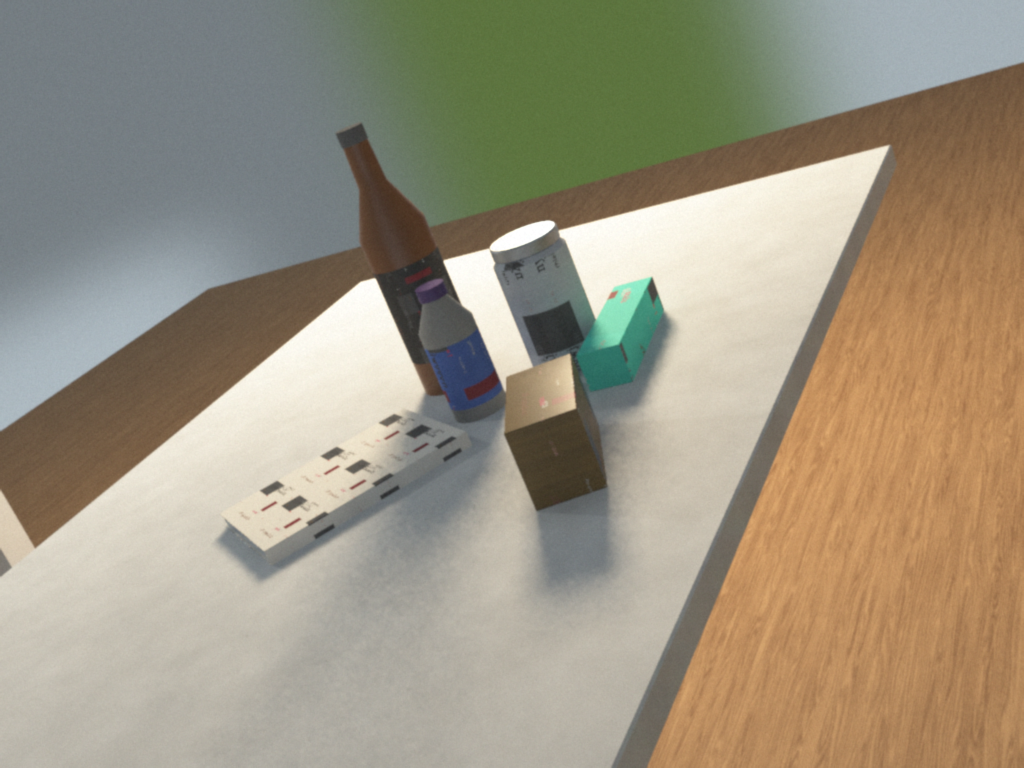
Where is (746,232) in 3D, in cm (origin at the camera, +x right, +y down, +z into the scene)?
(28.2, -18.2, 147.5)

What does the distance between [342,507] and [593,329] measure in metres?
0.309

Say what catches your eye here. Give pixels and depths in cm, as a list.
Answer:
- jar [543, 292]: 122.3 cm
- book [342, 483]: 117.9 cm

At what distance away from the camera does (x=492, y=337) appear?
147.5 centimetres

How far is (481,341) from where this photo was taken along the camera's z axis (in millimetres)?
1233

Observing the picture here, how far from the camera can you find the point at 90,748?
922 millimetres

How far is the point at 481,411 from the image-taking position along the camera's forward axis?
1.237 m

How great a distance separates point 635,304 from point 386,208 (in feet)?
0.918

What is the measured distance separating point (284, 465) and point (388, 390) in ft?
0.546

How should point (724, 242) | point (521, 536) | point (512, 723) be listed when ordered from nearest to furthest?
1. point (512, 723)
2. point (521, 536)
3. point (724, 242)

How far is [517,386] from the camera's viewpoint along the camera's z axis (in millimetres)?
1066

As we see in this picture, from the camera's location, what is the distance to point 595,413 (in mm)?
1143

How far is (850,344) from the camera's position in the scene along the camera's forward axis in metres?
3.163

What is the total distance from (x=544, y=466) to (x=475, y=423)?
0.258m

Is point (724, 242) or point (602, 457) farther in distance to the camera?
point (724, 242)

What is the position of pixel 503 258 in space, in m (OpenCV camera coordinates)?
(-0.008, -0.125, 1.222)

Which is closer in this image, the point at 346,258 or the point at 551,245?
the point at 551,245

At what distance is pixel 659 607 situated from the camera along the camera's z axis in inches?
31.72
